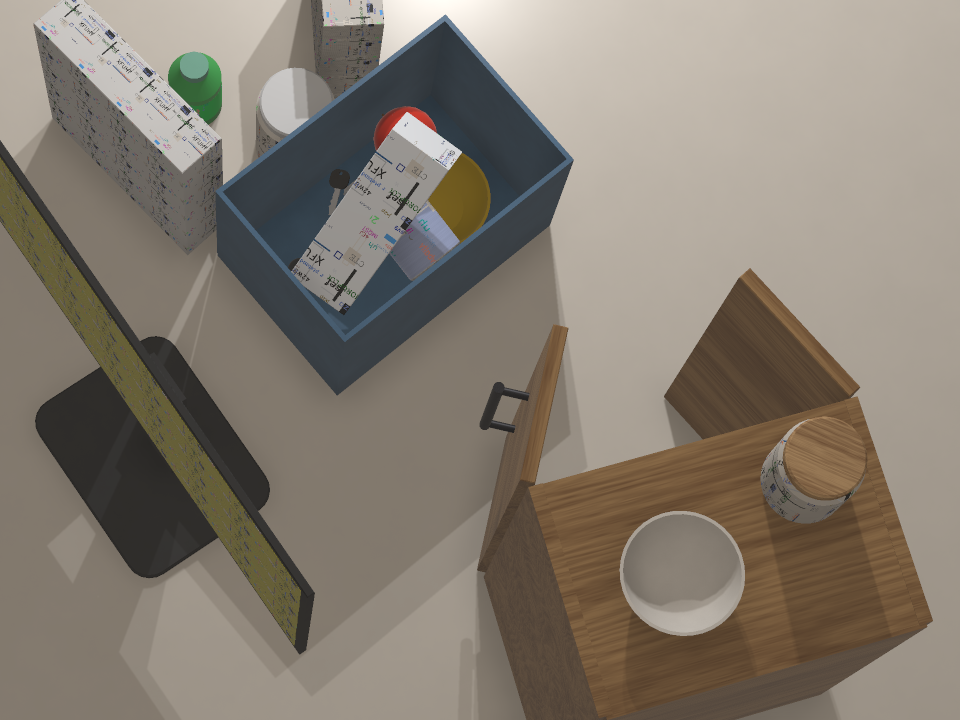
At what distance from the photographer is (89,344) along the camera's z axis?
266.3 centimetres

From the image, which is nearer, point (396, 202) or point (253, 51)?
point (396, 202)

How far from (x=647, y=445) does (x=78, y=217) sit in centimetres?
65.4

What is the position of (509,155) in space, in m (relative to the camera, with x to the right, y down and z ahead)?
(0.031, -0.217, 2.847)

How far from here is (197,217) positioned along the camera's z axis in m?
2.777

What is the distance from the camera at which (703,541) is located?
235.8 cm

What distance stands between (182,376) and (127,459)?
4.15 inches

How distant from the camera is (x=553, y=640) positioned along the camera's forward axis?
8.061 feet

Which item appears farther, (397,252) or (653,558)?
(397,252)

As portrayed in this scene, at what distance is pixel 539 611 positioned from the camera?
2.494m

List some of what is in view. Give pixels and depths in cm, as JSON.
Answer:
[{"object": "monitor", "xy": [168, 437], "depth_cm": 253.1}, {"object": "jar", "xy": [814, 469], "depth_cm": 228.6}]

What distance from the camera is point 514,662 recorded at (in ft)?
9.019

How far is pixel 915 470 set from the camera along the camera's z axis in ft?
9.441

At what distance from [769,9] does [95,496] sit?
3.024ft

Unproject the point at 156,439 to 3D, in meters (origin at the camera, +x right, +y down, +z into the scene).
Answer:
(-0.317, 0.078, 2.634)

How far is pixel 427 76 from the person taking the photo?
2859 mm

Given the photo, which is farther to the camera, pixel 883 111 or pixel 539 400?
pixel 883 111

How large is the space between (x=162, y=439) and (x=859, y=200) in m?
0.847
